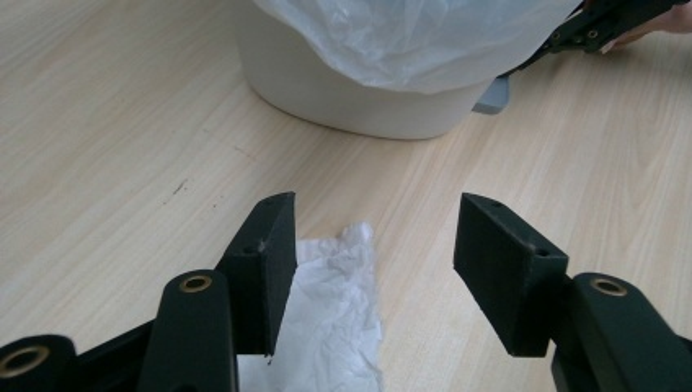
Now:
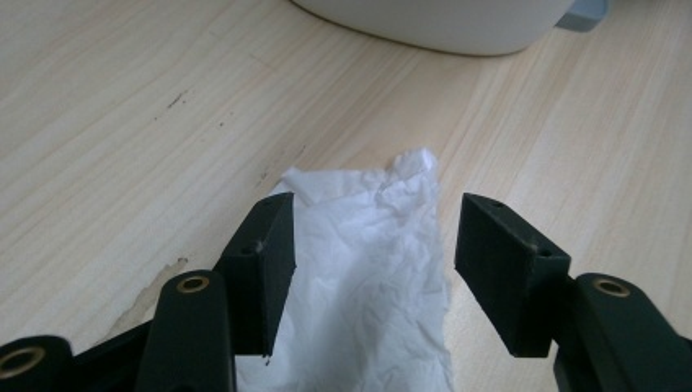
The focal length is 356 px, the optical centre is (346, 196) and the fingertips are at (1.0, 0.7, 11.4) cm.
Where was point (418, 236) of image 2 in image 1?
[360, 287]
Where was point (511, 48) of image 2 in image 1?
[437, 132]
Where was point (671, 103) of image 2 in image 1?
[556, 171]
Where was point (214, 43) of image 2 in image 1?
[207, 138]
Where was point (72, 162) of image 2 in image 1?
[104, 241]
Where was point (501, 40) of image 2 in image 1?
[429, 124]
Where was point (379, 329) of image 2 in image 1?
[331, 357]
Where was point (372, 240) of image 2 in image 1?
[326, 292]
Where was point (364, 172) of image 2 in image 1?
[321, 240]
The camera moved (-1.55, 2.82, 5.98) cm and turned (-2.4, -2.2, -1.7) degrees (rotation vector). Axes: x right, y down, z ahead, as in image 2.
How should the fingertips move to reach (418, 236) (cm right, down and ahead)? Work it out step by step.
Same point in image 1: (360, 287)
Lens distortion: small
With the camera's turn undone = (360, 287) rotated by (2.4, 2.2, 1.7) degrees = (371, 272)
Parallax in x = 371 − 418 = -47 px
Pixels from centre = 371 − 346 = 25 px
Depth = (focal length × move right − pixels from centre × move ahead) ÷ parallax = (356 × (-1.55) − 25 × 5.98) ÷ (-47) = (-551.8 − 149.5) ÷ (-47) = -701.3 ÷ (-47) = 14.9 cm
Right of the camera = (x − centre x) × depth ÷ focal length = (418 − 346) × 14.9 ÷ 356 = 3.0 cm
Down from the camera = (y − centre y) × depth ÷ focal length = (236 − 196) × 14.9 ÷ 356 = 1.7 cm
From the fingertips = (right, down, depth) − fingertips = (3.0, 1.7, 14.9) − (1.0, 0.7, 11.4) = (2.0, 1.0, 3.5) cm
Is that point where the fingertips would close? no
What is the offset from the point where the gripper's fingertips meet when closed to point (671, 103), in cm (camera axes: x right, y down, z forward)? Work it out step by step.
Same point in image 1: (556, 171)
Lens distortion: small
With the camera's turn undone = (556, 171) rotated by (2.4, 2.2, 1.7) degrees = (577, 162)
Parallax in x = 577 − 671 = -94 px
Pixels from centre = 577 − 346 = 231 px
Depth = (focal length × move right − pixels from centre × move ahead) ÷ parallax = (356 × (-1.55) − 231 × 5.98) ÷ (-94) = (-551.8 − 1381.38) ÷ (-94) = -1933.18 ÷ (-94) = 20.6 cm
Right of the camera ≈ 19.1 cm
Down from the camera ≈ -5.4 cm
From the fingertips = (right, down, depth) − fingertips = (19.1, -5.4, 20.6) − (1.0, 0.7, 11.4) = (18.1, -6.1, 9.2) cm
Is that point where the fingertips would close? no
